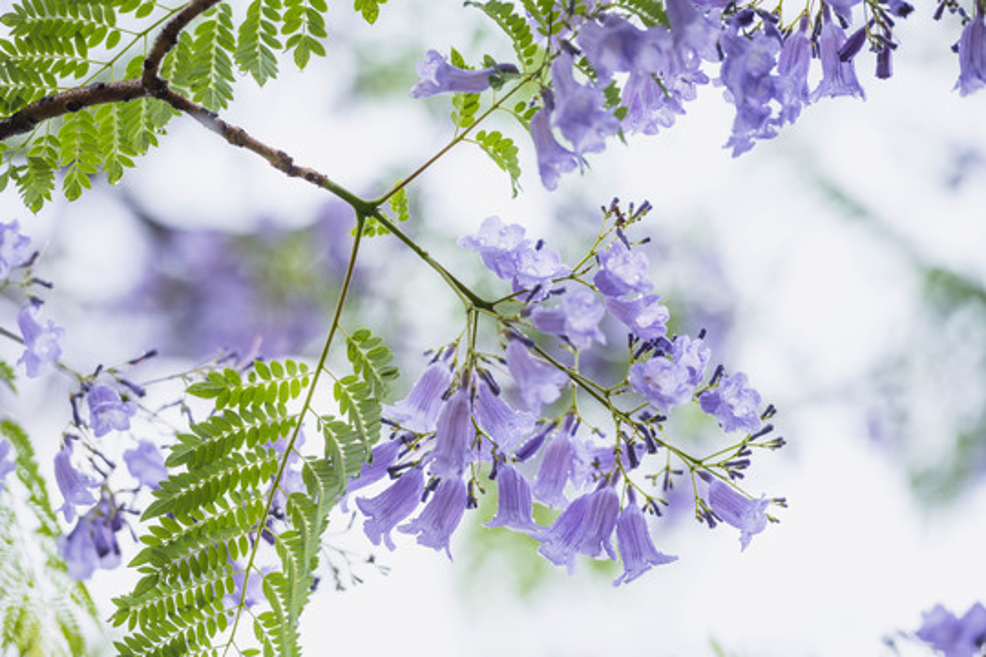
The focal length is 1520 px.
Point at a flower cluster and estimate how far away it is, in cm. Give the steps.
Pixel: (550, 420)
Opposite edges: (353, 482), (744, 380)
Span in the image = √((744 - 353)² + (482 - 380)²) = 404 px
Real span ≈ 18.0 cm
Depth = focal length · real span / span in the image = 1520 · 18.0 / 404 = 67.7 cm
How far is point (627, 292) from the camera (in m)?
0.66
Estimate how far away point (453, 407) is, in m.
0.63
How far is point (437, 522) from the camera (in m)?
0.69
